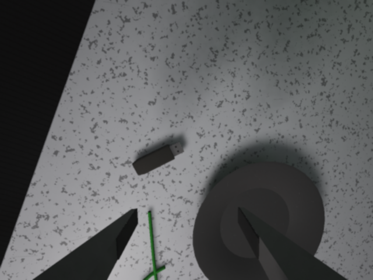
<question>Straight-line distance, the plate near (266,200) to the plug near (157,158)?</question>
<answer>13.8 cm.</answer>
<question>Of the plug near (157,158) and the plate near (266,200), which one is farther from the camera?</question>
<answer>The plate.</answer>
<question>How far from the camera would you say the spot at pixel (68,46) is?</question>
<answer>77.6 cm.</answer>
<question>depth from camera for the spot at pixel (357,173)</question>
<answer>18.7 cm.</answer>
